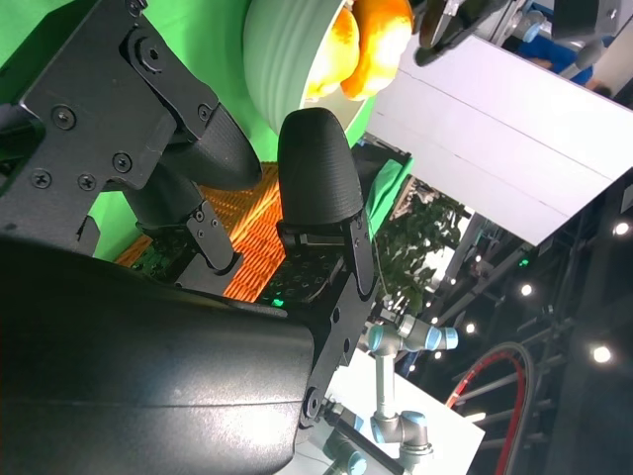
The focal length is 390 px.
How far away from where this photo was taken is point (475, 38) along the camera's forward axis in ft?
7.257

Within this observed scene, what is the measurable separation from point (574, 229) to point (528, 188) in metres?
2.726

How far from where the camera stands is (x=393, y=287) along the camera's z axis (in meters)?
4.405

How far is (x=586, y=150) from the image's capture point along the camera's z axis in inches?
88.52

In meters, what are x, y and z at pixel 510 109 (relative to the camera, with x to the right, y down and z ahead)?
(1.156, -0.783, 2.338)

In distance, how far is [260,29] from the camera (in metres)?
0.312

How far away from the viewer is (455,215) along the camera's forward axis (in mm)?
4709

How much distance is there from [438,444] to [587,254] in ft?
12.435

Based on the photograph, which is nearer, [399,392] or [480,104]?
[399,392]

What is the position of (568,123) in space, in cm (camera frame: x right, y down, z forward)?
(143.3, -66.3, 221.5)

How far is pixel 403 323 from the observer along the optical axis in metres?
1.236

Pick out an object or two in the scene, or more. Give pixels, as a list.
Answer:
- basket [252,237]

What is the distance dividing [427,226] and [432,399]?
9.914 ft

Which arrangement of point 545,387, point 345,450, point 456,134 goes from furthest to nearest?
1. point 545,387
2. point 456,134
3. point 345,450

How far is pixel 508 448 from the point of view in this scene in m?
3.740

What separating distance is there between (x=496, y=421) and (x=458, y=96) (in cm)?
375.5

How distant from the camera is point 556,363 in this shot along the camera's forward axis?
13.129 ft

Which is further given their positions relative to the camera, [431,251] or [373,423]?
[431,251]
